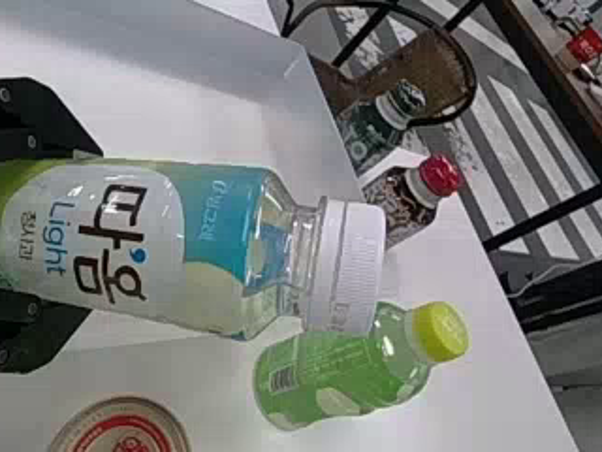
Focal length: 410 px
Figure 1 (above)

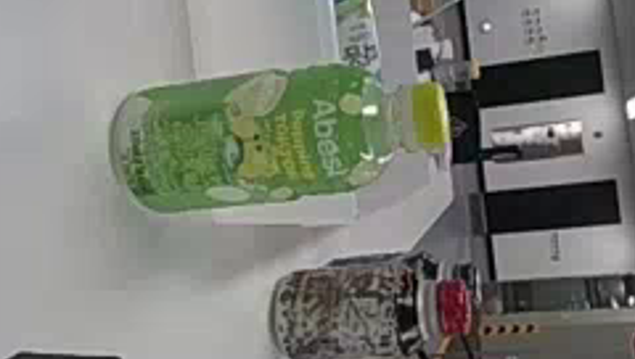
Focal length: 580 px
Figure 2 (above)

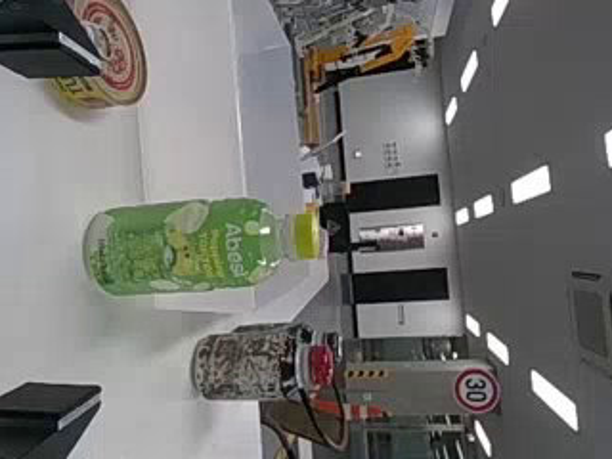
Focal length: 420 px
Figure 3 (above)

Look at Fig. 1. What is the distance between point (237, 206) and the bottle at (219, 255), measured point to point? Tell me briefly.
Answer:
~0.014 m
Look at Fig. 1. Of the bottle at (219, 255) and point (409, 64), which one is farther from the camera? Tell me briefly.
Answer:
I think point (409, 64).
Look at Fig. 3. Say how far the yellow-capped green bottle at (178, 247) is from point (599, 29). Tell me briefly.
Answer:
About 4.227 m, straight-line.
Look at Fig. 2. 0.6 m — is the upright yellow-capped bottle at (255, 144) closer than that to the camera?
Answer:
yes
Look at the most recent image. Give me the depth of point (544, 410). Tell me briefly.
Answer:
It's roughly 4.990 m from the lens.
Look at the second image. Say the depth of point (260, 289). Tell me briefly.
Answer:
Somewhere near 0.409 m.
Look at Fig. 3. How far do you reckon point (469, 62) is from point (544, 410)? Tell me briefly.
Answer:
I get 5.484 m.
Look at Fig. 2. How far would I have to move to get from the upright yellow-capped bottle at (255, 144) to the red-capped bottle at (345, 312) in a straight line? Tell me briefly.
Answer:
I'd say 0.178 m.
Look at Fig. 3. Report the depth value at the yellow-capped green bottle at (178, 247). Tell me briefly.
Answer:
Approximately 0.267 m.
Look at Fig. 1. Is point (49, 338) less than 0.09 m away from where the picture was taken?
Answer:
no
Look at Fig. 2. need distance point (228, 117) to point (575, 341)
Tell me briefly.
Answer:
approx 7.786 m
